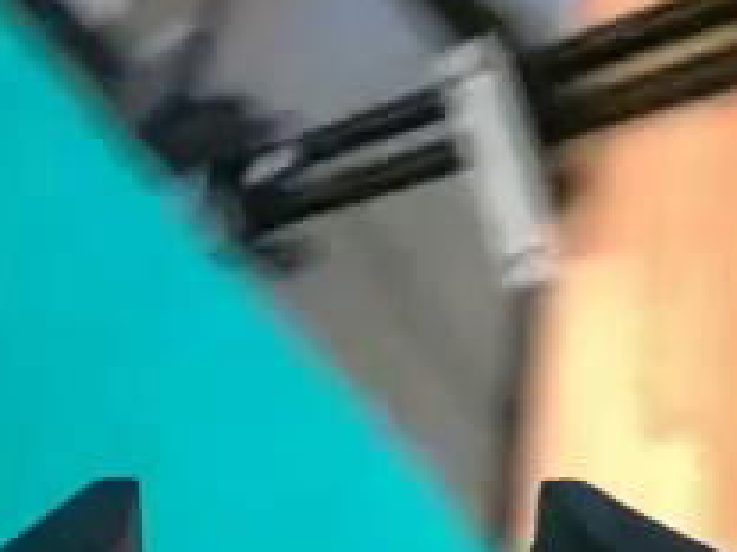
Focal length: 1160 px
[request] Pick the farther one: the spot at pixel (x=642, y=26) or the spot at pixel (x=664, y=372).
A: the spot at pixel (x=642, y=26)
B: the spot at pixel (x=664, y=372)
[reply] A: the spot at pixel (x=642, y=26)
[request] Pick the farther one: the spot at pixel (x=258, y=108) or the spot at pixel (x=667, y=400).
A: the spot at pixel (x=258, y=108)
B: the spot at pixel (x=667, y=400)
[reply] A: the spot at pixel (x=258, y=108)
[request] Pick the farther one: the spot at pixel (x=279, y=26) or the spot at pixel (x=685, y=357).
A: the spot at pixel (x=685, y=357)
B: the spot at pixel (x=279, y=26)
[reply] B: the spot at pixel (x=279, y=26)
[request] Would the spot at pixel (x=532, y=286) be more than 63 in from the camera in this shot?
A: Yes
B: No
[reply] B: No
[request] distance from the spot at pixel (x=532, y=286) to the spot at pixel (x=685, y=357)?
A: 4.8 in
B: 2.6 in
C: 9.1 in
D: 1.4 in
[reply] A: 4.8 in
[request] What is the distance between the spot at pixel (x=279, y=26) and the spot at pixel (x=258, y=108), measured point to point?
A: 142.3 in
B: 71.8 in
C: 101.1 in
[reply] B: 71.8 in
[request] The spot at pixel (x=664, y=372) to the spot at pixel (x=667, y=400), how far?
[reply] 0.7 in
